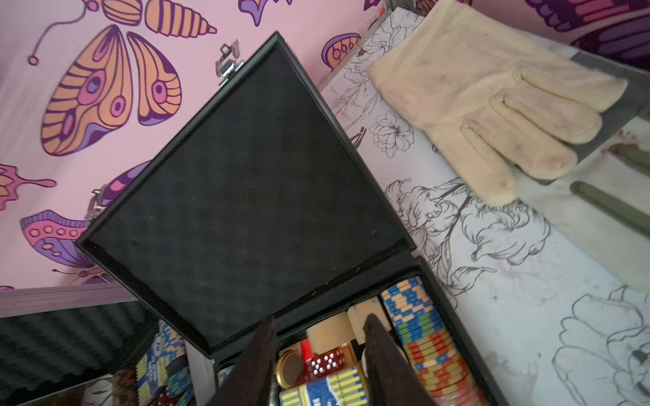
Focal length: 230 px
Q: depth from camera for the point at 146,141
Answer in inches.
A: 14.0 in
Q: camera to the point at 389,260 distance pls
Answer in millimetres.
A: 217 mm
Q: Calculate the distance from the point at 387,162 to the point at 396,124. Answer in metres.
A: 0.051 m
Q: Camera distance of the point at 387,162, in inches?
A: 11.5 in
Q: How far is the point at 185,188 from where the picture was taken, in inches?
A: 8.4 in
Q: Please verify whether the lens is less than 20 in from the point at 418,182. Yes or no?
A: yes
